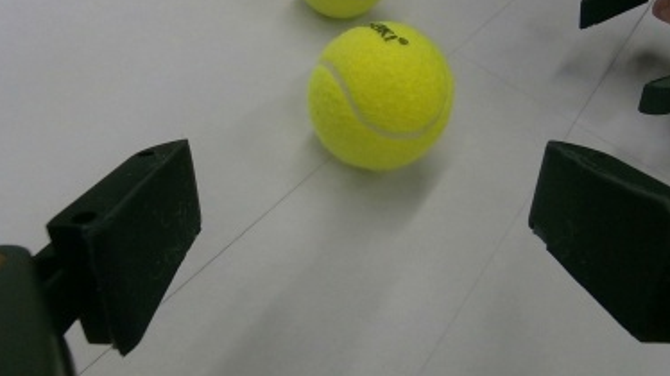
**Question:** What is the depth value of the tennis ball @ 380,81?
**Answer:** 0.149 m.

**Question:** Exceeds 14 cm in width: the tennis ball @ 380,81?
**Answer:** Nope.

